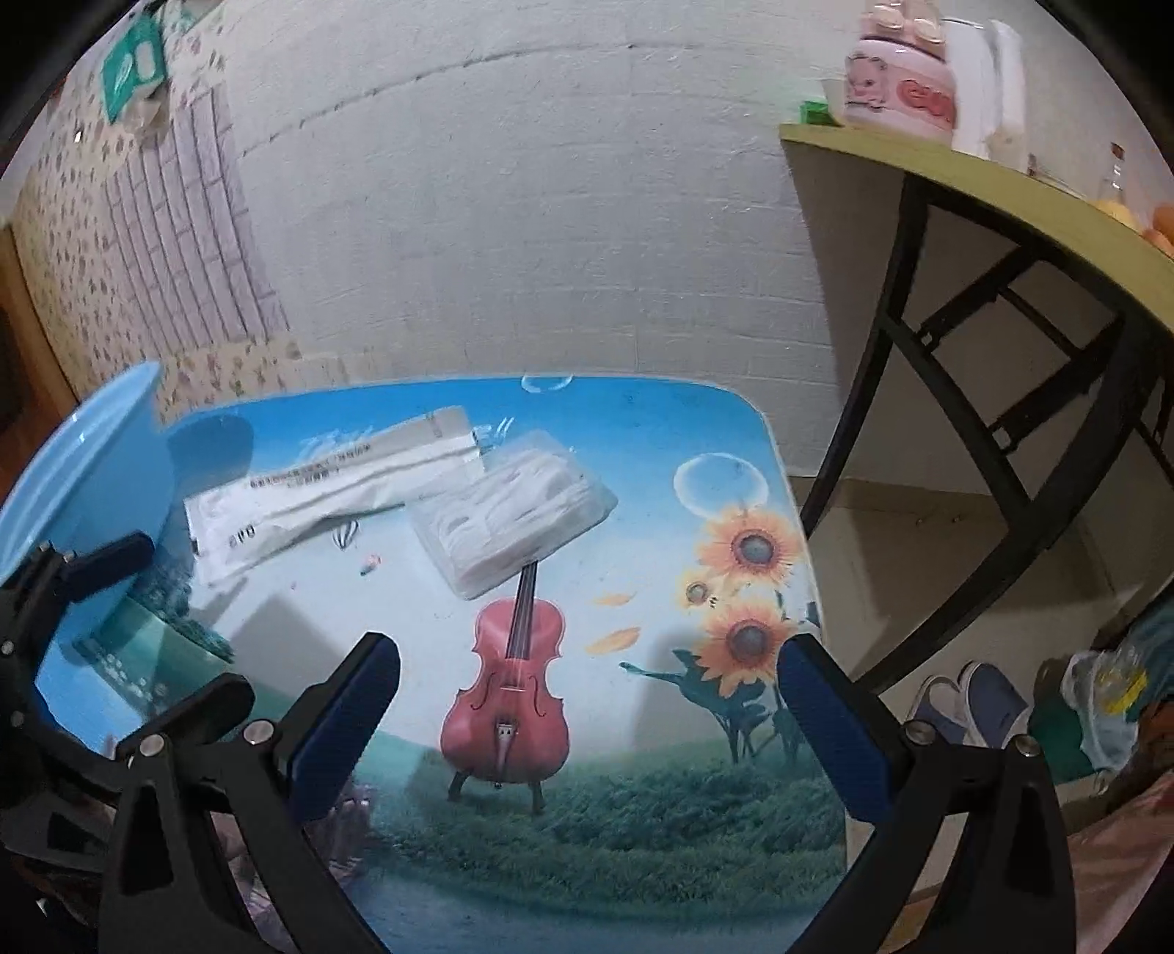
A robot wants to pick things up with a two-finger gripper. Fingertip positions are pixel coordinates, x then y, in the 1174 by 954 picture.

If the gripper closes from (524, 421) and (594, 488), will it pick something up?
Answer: No

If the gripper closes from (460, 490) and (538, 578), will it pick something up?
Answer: Yes

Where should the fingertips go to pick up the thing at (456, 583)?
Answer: [[477, 469], [588, 567]]

